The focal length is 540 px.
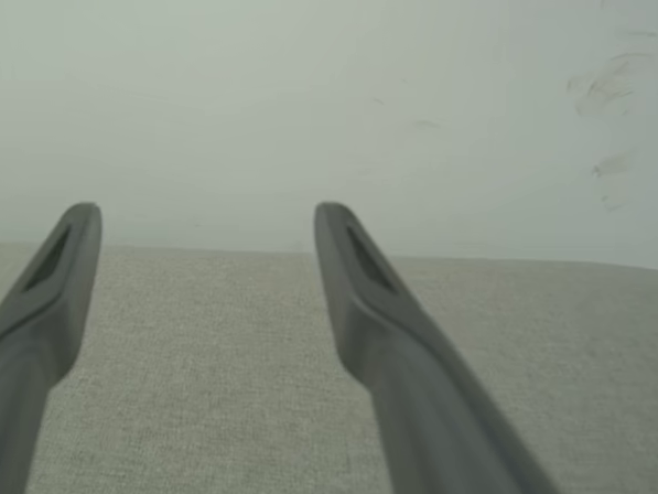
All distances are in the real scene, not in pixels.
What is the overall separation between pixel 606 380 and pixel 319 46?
0.415 meters

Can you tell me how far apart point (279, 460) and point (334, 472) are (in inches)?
1.09

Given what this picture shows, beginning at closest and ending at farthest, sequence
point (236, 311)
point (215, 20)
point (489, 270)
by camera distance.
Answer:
1. point (236, 311)
2. point (489, 270)
3. point (215, 20)

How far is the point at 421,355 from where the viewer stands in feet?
0.259

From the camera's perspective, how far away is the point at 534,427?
33.0 cm

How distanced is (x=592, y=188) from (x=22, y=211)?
71.2cm

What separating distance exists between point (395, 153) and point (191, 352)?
15.49 inches

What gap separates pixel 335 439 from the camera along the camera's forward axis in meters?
0.304

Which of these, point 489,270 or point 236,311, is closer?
point 236,311

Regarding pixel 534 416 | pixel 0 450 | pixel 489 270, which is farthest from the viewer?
pixel 489 270

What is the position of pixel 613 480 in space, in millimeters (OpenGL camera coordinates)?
(135, -112, -306)

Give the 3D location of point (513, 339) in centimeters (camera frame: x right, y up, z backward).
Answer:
(11.8, -6.0, -40.1)

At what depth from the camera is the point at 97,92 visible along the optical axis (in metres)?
0.600

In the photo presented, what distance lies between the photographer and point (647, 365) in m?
0.392

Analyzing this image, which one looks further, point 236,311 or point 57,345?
point 236,311

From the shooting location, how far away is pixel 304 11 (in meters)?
0.579

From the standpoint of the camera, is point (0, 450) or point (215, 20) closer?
point (0, 450)

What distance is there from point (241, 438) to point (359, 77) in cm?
44.3

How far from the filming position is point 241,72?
0.603 metres

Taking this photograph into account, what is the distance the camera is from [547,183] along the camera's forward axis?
2.250 feet

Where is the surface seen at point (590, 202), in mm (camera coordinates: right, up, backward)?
(296, 55, -699)

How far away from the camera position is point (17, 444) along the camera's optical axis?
0.215 ft

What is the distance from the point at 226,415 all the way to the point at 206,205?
409 mm
